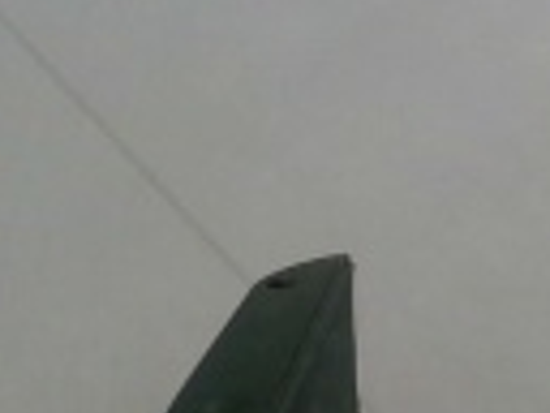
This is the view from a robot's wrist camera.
Point 191,311 to point 406,324, how far (cm)? Round it. -> ~4cm
I need to know: is point 436,53 nearer the camera than point 191,311 is? Answer yes or no. -> no
Please report the distance between the lens and point 272,15. Give it in cm. Round it. -> ~25cm
Which is at a greater distance from the camera, point 406,324 or point 191,225? -> point 191,225
